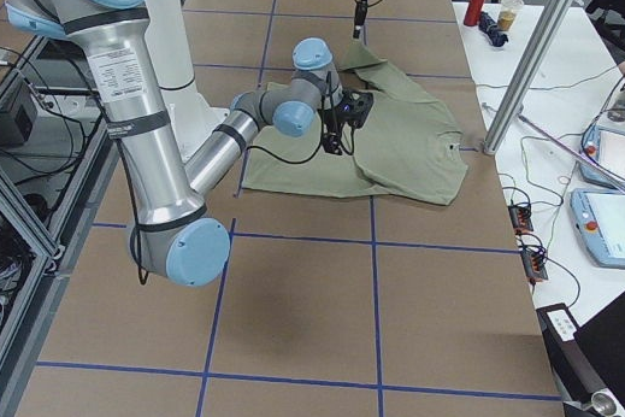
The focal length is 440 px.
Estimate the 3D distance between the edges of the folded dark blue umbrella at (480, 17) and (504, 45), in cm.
20.1
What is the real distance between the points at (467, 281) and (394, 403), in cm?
39.2
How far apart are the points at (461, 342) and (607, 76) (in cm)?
153.4
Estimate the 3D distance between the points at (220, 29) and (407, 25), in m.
0.791
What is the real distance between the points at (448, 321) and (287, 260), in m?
0.438
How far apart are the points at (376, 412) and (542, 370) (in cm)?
40.6
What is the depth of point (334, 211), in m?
1.300
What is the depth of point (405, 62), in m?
1.745
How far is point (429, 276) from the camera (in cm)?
117.9
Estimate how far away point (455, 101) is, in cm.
159.7
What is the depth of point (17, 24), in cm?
64.4
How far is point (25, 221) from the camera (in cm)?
192.1
